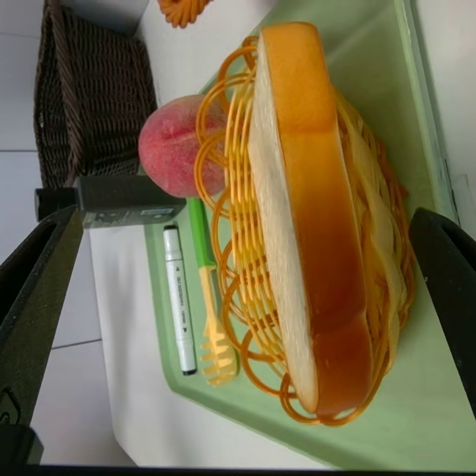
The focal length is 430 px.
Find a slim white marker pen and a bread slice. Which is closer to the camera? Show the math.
Slim white marker pen: pixel (178, 295), depth ≈ 43.1 cm
Bread slice: pixel (307, 215), depth ≈ 13.2 cm
Comparison: 13.2 < 43.1
Answer: bread slice
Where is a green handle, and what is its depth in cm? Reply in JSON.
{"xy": [199, 227], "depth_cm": 37.5}
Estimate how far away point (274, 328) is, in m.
0.22
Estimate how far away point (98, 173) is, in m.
0.47
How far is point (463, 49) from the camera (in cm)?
17.0
